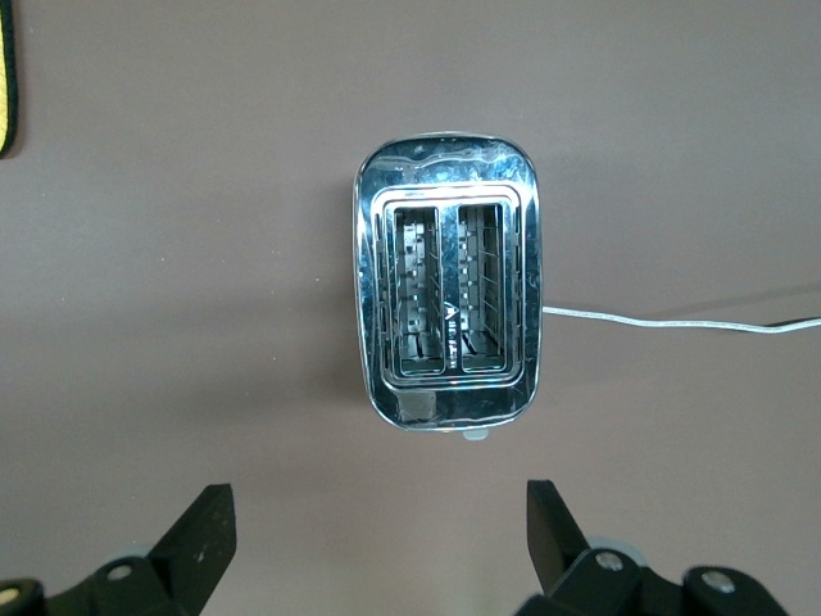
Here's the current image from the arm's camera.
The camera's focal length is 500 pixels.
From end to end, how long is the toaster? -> 24.5 cm
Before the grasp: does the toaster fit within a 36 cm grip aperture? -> Yes
